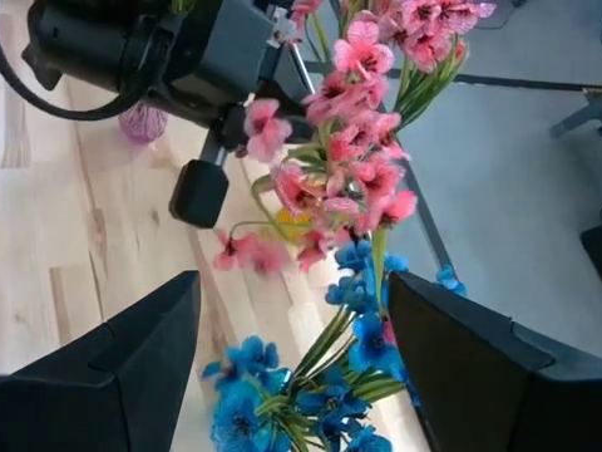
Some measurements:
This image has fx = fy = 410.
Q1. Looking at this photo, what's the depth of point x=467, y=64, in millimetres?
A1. Somewhere near 2586 mm.

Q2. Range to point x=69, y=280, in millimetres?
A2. It's about 430 mm away.

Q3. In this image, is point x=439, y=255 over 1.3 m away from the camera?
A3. yes

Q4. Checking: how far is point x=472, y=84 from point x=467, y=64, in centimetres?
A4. ~14 cm

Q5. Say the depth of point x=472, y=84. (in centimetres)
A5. Maybe 255 cm.

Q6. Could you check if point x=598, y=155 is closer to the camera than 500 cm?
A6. yes

